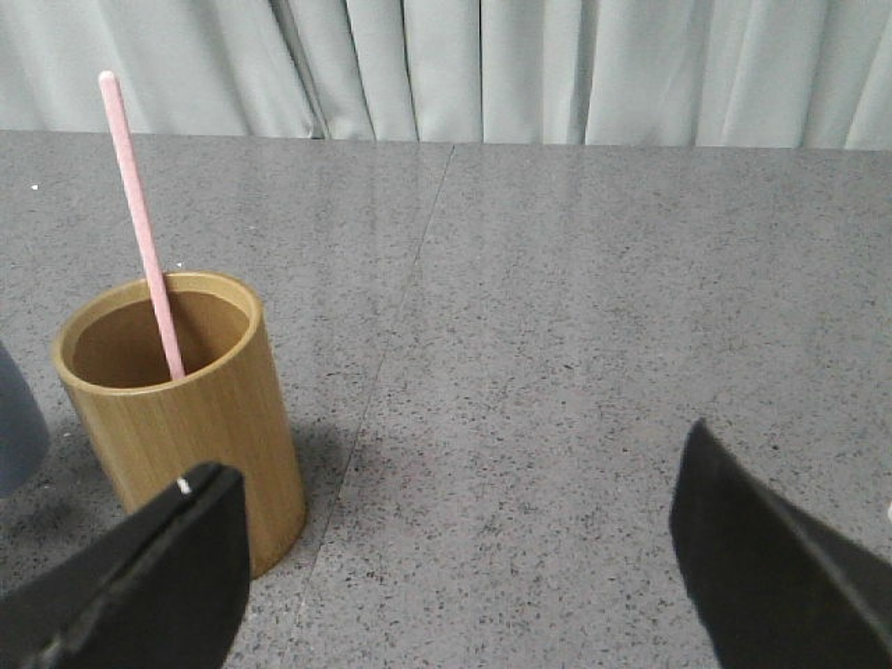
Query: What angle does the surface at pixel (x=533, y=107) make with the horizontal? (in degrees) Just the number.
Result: 87
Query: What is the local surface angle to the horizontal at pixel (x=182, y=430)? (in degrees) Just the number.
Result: 89
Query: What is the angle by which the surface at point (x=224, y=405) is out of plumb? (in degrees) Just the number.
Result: 2
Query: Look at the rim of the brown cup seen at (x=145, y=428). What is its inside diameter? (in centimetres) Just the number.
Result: 7.7
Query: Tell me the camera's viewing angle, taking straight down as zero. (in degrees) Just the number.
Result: 52
